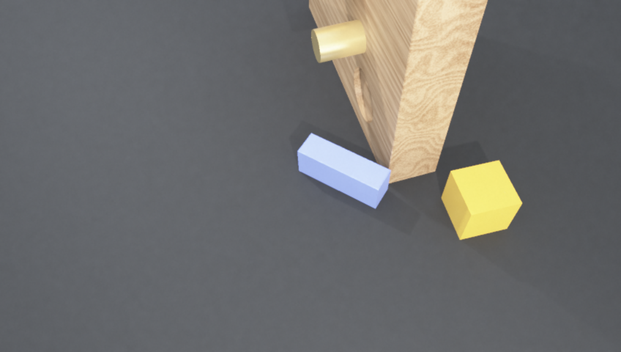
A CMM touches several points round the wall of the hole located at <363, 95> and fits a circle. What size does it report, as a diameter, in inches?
1.8
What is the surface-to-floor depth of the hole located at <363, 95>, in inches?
0.2
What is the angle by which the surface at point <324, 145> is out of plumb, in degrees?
90
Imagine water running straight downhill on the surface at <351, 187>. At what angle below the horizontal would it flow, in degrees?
90
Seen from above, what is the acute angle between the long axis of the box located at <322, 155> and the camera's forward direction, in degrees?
56
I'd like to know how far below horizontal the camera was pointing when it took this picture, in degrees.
57
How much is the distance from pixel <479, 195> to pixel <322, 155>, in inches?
4.5
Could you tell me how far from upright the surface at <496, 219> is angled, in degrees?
0
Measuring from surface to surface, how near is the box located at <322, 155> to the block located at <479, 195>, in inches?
1.6
